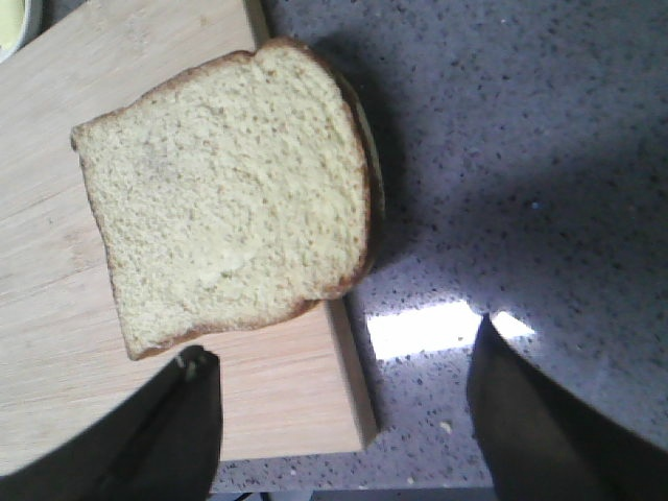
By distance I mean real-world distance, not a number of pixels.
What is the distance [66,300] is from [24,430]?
94mm

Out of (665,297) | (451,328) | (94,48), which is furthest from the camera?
(94,48)

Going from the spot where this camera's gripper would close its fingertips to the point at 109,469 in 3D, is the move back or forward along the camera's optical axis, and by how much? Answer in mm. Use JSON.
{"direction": "back", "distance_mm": 48}

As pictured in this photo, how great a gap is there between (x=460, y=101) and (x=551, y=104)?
0.033m

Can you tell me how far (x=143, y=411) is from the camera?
85 mm

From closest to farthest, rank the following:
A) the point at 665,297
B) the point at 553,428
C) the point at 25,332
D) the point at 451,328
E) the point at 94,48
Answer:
the point at 553,428 < the point at 665,297 < the point at 451,328 < the point at 94,48 < the point at 25,332

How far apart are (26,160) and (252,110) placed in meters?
0.169

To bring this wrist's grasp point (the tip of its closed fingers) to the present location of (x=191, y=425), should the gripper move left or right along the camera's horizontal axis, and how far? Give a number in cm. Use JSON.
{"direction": "left", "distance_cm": 2.9}

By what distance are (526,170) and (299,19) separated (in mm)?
120

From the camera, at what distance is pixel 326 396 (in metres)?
0.219

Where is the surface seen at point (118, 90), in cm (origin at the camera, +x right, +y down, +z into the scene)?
(-10.7, -7.5, 26.2)

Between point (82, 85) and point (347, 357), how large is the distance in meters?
0.197

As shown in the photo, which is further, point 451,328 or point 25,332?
point 25,332

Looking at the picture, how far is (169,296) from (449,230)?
127 mm

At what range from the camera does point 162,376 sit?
9.7 cm

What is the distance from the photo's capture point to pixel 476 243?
0.202m

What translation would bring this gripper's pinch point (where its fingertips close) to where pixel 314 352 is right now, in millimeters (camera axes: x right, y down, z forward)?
(-10, 17, 104)

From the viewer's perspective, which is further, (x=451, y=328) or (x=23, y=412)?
(x=23, y=412)

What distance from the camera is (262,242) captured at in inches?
8.21

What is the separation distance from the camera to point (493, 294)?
20.1 cm

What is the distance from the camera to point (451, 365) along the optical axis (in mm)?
210

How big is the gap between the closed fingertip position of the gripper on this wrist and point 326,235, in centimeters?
8.5

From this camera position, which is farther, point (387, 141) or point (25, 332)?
point (25, 332)

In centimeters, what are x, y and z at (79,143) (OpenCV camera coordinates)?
(-12.1, -4.6, 25.0)

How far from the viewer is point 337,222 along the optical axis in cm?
19.2

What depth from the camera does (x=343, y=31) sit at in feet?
0.729

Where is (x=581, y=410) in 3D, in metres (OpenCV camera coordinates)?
(0.039, 0.027, 0.081)
